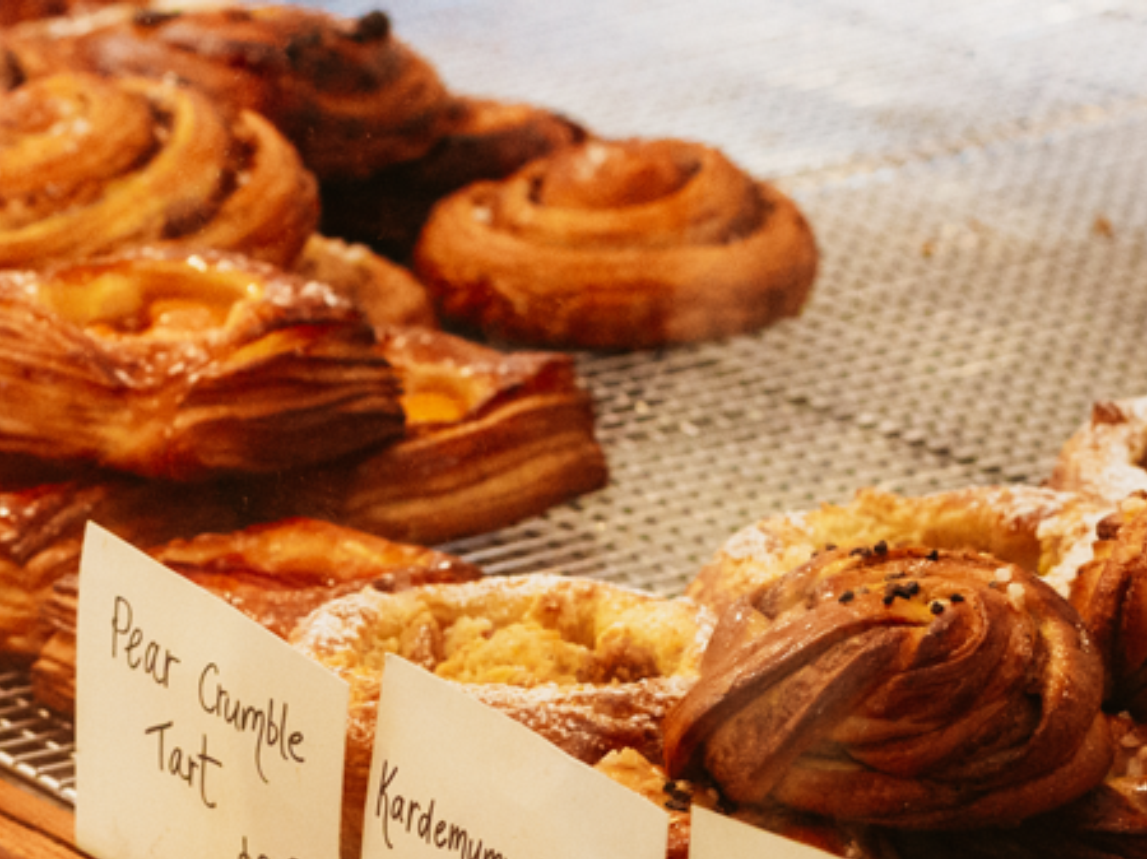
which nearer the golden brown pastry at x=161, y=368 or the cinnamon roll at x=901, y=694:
cinnamon roll
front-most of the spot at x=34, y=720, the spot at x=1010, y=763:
spot at x=1010, y=763
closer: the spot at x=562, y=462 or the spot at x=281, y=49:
spot at x=562, y=462
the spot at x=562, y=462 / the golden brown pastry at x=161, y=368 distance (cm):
14.2
